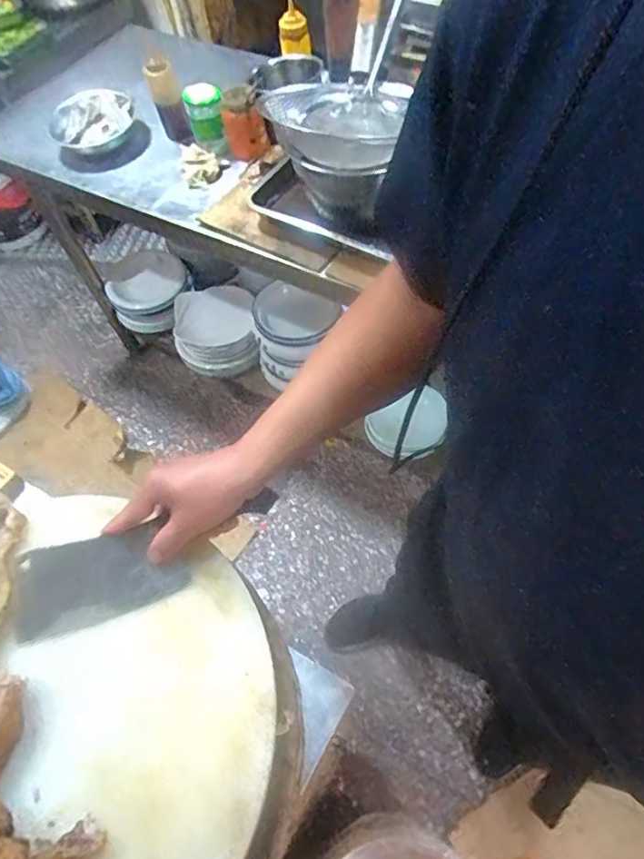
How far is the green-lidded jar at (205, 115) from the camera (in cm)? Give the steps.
Edge pixels: (206, 82), (216, 154)
Physical span ~ 14.6 cm
Span in the image = sqrt((216 - 206)**2 + (154 - 82)**2) = 73 px
Focal length ~ 550 px
Distance = focal length * physical span / span in the image = 550 * 14.6 / 73 = 110.0 cm
